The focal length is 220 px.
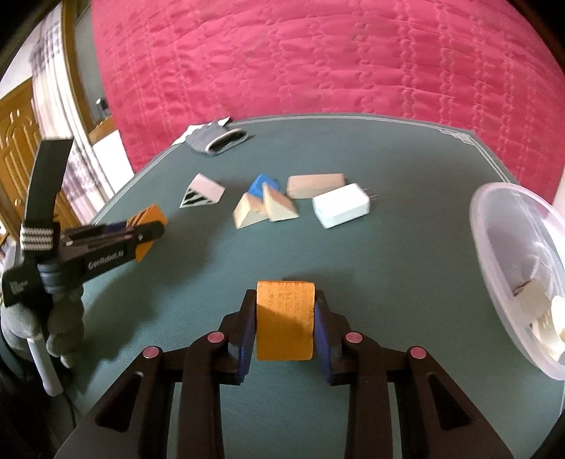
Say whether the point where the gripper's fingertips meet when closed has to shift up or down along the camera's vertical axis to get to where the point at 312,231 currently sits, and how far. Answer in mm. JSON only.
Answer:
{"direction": "up", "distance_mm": 43}

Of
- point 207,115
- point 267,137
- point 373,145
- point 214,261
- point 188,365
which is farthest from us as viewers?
point 207,115

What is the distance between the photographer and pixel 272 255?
185mm

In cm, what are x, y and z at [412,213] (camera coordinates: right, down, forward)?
(13.0, -2.6, 19.1)

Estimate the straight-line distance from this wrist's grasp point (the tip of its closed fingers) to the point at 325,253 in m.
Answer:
0.064

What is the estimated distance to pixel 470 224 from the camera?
0.543 feet

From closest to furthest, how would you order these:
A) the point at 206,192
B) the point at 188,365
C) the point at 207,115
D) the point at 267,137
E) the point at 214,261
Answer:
the point at 188,365 → the point at 214,261 → the point at 206,192 → the point at 267,137 → the point at 207,115

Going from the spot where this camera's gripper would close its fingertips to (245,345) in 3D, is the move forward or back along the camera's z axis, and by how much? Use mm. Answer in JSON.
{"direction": "back", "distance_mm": 53}

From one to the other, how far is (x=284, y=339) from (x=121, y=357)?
0.153 m

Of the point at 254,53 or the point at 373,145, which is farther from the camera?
the point at 254,53

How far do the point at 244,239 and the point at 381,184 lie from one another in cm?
16.6

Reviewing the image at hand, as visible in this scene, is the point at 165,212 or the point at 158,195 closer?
the point at 165,212

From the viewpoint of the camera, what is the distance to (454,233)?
0.535 feet

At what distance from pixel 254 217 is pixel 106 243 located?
138 millimetres

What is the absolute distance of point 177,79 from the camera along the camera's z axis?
1.510ft

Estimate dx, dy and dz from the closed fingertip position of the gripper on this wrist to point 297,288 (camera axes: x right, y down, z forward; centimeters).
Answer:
(0.6, -1.1, -2.2)

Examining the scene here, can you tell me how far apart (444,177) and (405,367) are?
268mm

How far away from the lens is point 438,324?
0.115 meters

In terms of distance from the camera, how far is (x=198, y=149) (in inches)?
15.14

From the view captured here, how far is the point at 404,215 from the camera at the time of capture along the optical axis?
0.190 meters

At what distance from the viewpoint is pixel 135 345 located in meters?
0.138

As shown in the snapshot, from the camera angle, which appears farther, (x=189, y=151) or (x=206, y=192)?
(x=189, y=151)

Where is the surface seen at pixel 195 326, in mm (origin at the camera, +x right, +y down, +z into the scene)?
(-67, 67, 148)

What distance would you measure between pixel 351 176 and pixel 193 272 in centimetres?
20.6

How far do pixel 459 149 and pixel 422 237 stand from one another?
276 mm

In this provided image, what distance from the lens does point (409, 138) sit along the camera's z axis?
31.1 centimetres

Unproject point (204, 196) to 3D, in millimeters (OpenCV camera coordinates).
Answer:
(-94, -51, 249)
